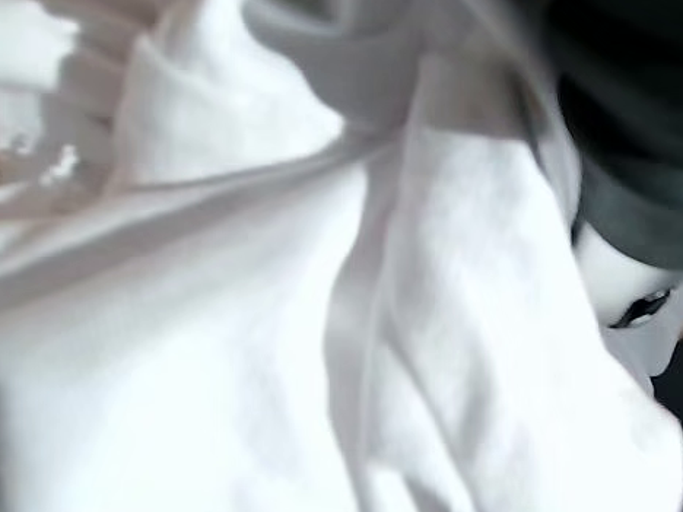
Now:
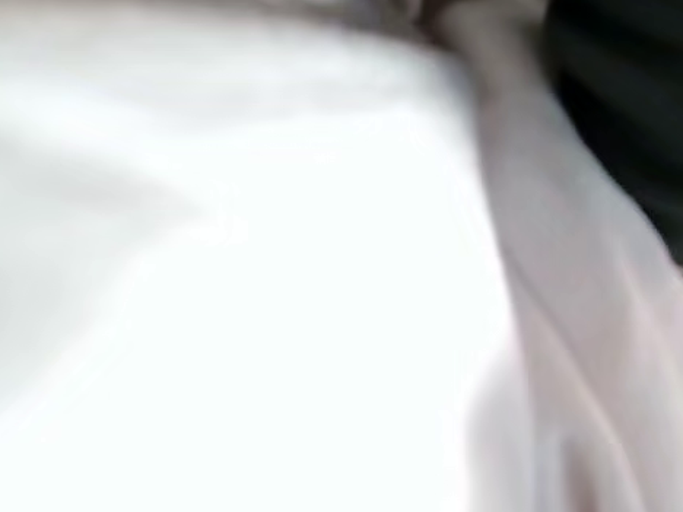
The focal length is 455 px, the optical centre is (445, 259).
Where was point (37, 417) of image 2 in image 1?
out of view
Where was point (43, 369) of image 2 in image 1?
out of view
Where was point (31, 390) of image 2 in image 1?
out of view
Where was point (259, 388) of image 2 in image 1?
out of view
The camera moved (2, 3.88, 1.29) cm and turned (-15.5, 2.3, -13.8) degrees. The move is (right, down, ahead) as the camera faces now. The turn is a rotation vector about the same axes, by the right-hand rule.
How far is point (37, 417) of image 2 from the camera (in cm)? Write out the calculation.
Same point in image 1: out of view, so can't triangulate
Depth by eye ≈ 7.7 cm
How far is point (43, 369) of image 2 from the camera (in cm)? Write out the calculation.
Same point in image 1: out of view, so can't triangulate
Depth by eye ≈ 8.0 cm
